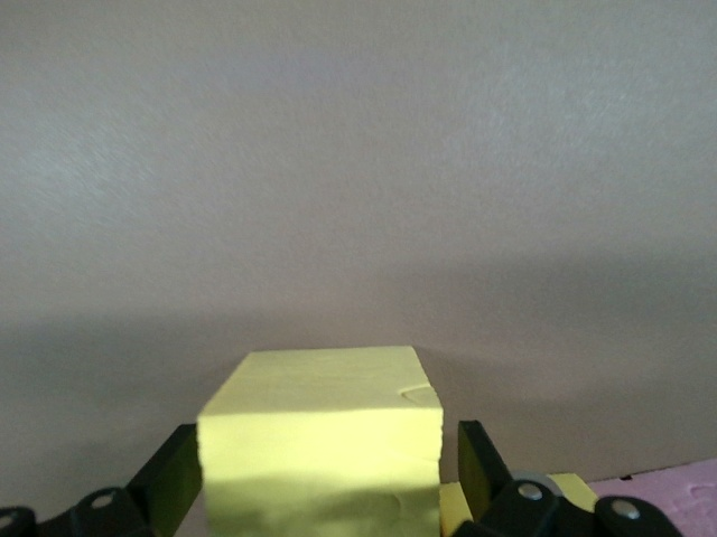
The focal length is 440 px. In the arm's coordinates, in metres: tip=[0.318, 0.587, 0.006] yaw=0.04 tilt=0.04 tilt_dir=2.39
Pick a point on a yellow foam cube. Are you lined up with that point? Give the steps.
Yellow foam cube: at (320, 443)
Spot straight below the gripper: (332, 427)
Gap right in the picture ≈ 0.002 m
Gap up in the picture ≈ 0.020 m, after correcting for the viewing angle (in raw pixels, the point is below the landing spot)
Picture right, in the arm's axes = (cos(yaw), sin(yaw)) = (cos(0.04), sin(0.04)) = (0.999, 0.040)
Picture up, in the arm's axes = (-sin(yaw), cos(yaw)) = (-0.040, 0.999)
Move = gap right · picture right + gap up · picture up = 0.002 · (0.999, 0.040) + 0.020 · (-0.040, 0.999) = (0.001, 0.020) m
New position = tip + move = (0.318, 0.587) + (0.001, 0.020) = (0.319, 0.607) m
Length of the move = √(0.001² + 0.020²) = 0.02002 m
Lined up (within 0.02 m)? 0.02002 ≥ 0.02, so no
